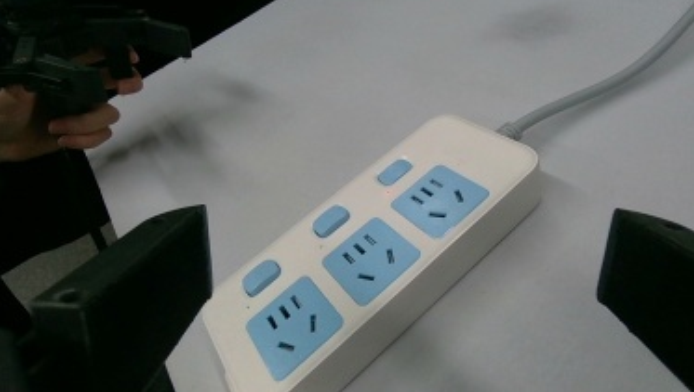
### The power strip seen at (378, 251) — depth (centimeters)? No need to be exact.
roughly 18 centimetres

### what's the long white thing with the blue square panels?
It's a power strip with three outlets.

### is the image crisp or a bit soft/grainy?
It's a bit soft and grainy, though the main shapes are still clear.

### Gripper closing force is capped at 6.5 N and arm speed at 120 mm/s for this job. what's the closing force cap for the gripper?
The gripper closing force is capped at 6.5 N.

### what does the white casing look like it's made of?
Hard plastic

